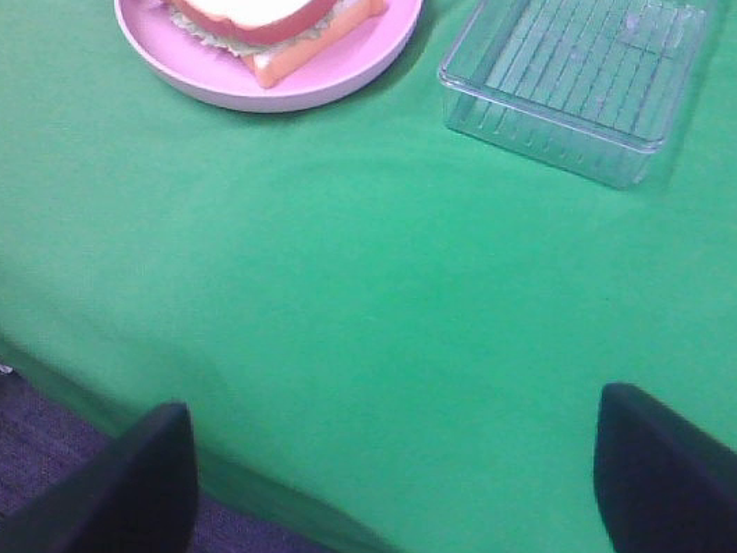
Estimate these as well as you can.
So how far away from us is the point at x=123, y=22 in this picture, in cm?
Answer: 43.9
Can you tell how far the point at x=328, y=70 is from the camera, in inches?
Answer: 18.0
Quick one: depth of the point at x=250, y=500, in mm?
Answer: 359
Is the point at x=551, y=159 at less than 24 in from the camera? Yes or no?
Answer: yes
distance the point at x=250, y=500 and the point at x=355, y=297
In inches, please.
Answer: 4.6
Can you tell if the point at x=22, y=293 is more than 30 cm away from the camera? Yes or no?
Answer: yes
